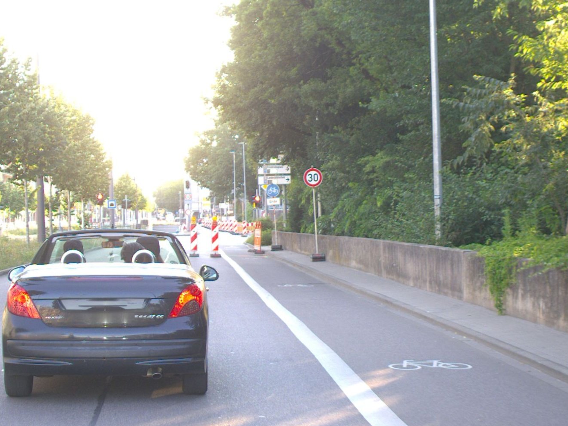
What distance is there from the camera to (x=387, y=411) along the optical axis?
37.2 ft

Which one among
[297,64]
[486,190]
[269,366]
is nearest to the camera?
[269,366]

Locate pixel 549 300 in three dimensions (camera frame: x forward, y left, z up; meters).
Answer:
(18.14, -3.25, -1.06)

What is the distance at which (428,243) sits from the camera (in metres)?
30.8

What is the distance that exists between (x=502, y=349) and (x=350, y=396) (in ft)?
14.4

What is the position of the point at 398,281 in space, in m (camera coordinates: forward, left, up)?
(30.56, -2.36, -1.41)

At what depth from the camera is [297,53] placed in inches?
1823

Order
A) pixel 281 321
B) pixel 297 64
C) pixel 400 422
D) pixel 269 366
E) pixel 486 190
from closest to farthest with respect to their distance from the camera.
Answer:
1. pixel 400 422
2. pixel 269 366
3. pixel 281 321
4. pixel 486 190
5. pixel 297 64

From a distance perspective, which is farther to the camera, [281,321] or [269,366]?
[281,321]

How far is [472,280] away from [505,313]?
3.07 meters

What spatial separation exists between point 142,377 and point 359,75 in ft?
113

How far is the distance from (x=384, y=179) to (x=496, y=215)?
12617 millimetres

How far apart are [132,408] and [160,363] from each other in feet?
1.62

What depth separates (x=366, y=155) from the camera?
140ft

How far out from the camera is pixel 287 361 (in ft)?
49.6

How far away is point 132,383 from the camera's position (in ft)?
36.9

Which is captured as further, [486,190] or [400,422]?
[486,190]

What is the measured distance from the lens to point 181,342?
11.3 metres

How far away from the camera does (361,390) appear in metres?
12.7

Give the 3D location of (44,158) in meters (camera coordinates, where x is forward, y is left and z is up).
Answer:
(56.90, 9.27, 2.09)

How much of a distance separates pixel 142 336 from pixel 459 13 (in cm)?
2064

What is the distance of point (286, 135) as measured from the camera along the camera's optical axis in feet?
200

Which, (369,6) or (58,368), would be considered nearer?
(58,368)
